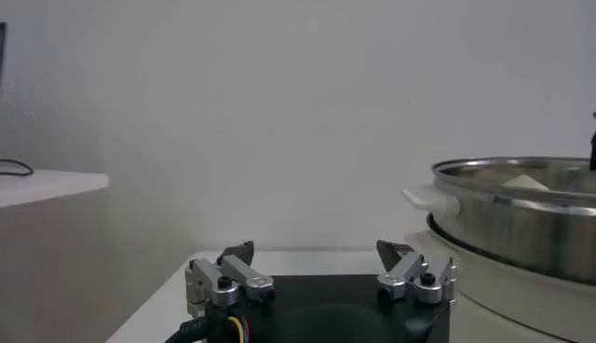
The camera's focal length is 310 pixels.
Prompt: Compute the depth of pixel <567, 227> in camera coordinates. Report lengths in inches. Leave out the unit.
Response: 9.6

Prompt: Tell me the distance from the viewpoint to pixel <507, 22>. Report lengths in inches. Leave out the unit.
Response: 23.1

Prompt: So how far is pixel <489, 143> from pixel <507, 22> (inches)? Leave out the unit.
Response: 9.1

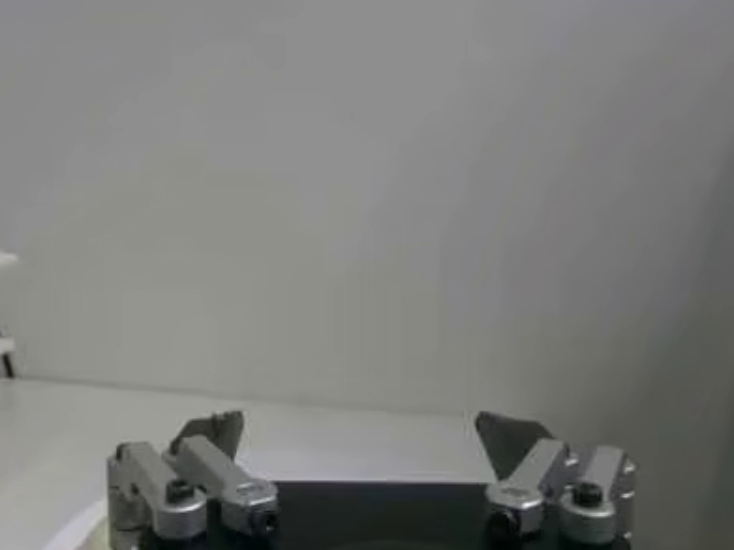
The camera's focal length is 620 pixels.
Prompt: Compute the depth of pixel <0, 537> in camera coordinates. Report lengths in inches. Leave out the unit.
Response: 15.7

Prompt: Tell me the distance from the viewpoint to pixel <188, 318>. Report lengths in inches. Leave out the unit.
Response: 26.6

Prompt: So how far is pixel <0, 537> from pixel <502, 543> (inches)? Leave out the unit.
Response: 15.4

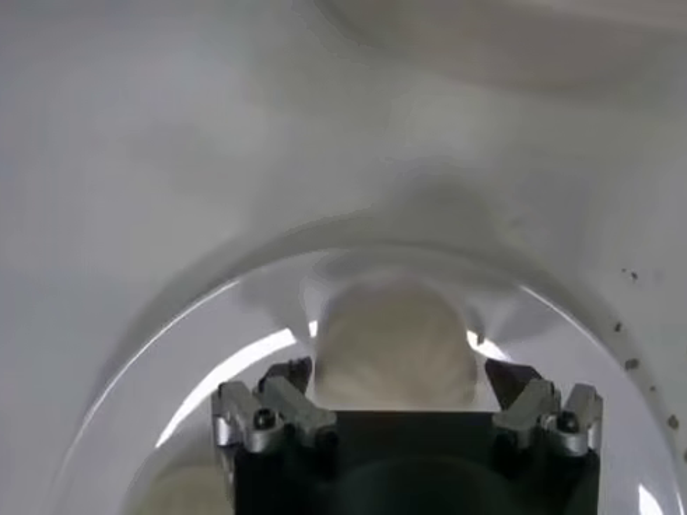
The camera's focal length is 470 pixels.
Prompt: Compute the depth of pixel <51, 249> in camera coordinates. Report lengths in inches. Leave out the unit.
Response: 10.1

Prompt: Tell me the distance from the viewpoint to pixel <81, 496>. Report lengths in inches. Leave out the unit.
Response: 9.0

Prompt: So how far is pixel <81, 496> from pixel <13, 245> (inches)? Leave out the unit.
Response: 5.2

